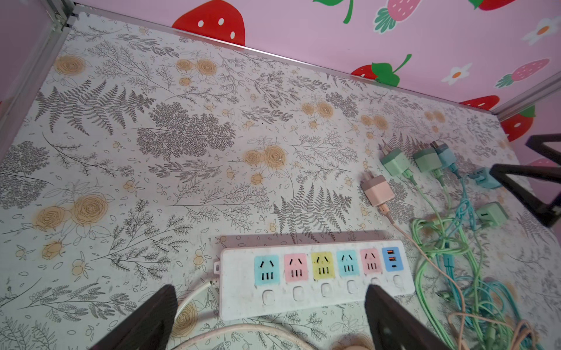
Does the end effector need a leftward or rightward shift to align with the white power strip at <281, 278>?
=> Right!
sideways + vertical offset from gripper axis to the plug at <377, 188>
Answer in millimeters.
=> The in-plane displacement from the gripper axis to the plug at <377, 188> amounts to 201 millimeters to the right and 85 millimeters down.
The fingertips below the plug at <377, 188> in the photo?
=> Yes.
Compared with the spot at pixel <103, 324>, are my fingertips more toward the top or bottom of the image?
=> The fingertips are nearer the top of the image than the spot at pixel <103, 324>.
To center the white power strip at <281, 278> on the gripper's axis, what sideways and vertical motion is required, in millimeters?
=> Move 15 millimeters to the right and 140 millimeters down.
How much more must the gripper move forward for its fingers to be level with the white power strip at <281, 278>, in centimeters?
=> 12.3 centimeters ahead.
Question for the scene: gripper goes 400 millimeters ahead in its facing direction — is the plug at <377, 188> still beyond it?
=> No
